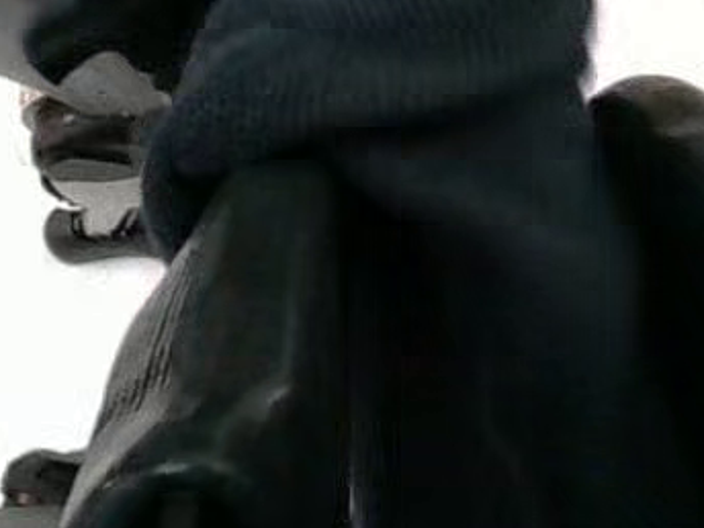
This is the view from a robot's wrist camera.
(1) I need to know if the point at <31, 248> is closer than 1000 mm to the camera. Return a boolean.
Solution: True
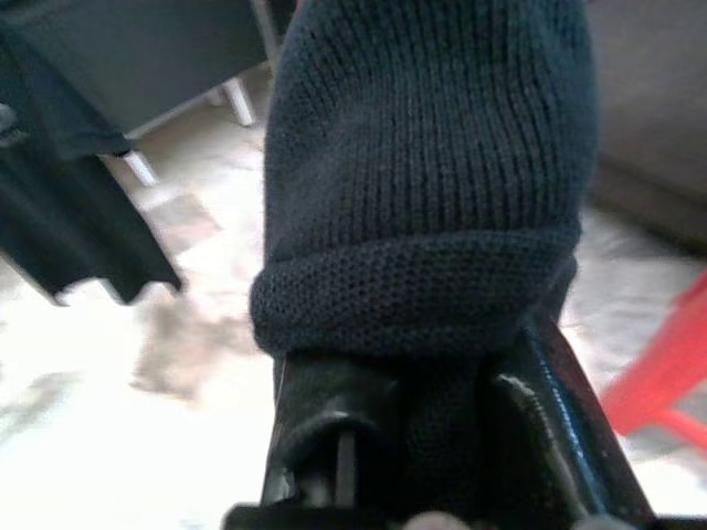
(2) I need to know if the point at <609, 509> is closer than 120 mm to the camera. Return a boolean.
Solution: True
